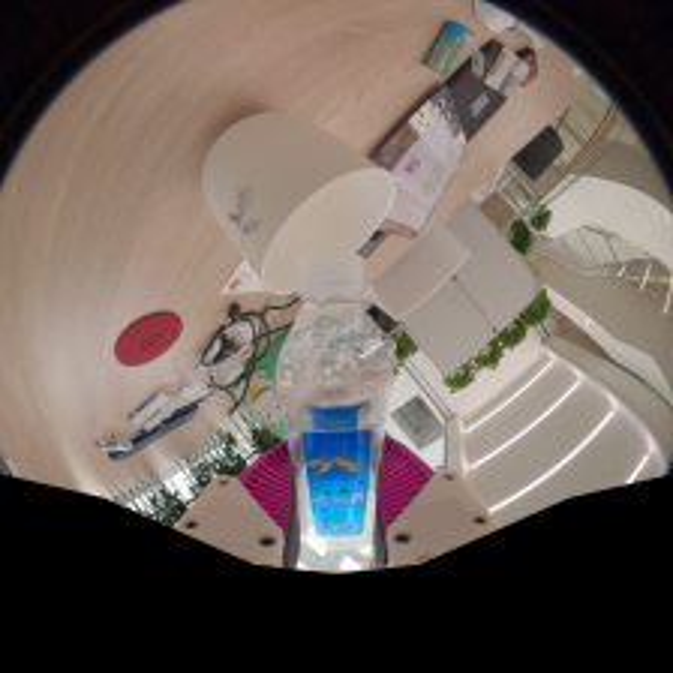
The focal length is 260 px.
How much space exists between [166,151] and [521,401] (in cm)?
866.3

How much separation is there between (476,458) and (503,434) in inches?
40.73

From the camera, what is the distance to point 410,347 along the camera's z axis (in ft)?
9.402

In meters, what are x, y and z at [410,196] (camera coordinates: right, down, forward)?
(0.101, -0.193, 0.322)

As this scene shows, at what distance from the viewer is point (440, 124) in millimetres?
222

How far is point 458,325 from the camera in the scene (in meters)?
2.614

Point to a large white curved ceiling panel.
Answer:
(614, 223)

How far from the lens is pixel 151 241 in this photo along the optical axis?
0.143m

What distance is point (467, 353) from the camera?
2.613m

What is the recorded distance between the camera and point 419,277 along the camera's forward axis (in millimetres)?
853

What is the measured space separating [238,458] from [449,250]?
279.5 centimetres

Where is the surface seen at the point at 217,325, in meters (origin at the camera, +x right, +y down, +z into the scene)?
(-0.169, -0.013, 0.342)

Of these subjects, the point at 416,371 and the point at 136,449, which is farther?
the point at 416,371

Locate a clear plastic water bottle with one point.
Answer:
(331, 377)

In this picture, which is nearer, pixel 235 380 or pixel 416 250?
pixel 235 380

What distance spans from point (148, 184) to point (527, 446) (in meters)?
7.765

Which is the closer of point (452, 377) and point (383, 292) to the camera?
point (383, 292)

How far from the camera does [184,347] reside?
31.1 cm

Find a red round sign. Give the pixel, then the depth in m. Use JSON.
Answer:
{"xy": [145, 341], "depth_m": 0.223}

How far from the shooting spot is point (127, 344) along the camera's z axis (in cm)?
20.0

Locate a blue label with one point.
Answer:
[338, 476]
